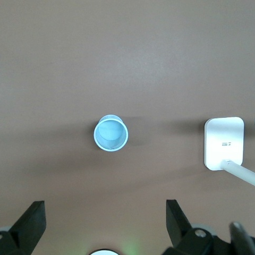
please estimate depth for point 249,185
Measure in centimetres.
Estimated at 69.9 centimetres.

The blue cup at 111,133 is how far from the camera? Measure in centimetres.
I'd say 62.8 centimetres.

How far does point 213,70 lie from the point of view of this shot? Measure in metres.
Estimated at 0.630 metres.

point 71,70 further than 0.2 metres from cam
Yes.

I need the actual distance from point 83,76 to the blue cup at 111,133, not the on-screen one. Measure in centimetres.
Around 19.0 centimetres.

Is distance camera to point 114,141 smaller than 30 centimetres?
No.

